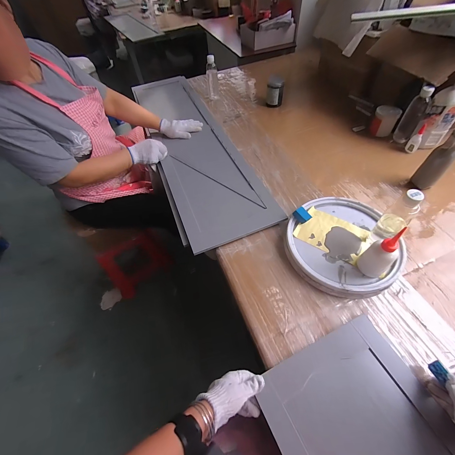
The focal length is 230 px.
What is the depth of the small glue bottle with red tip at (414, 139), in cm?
84.2
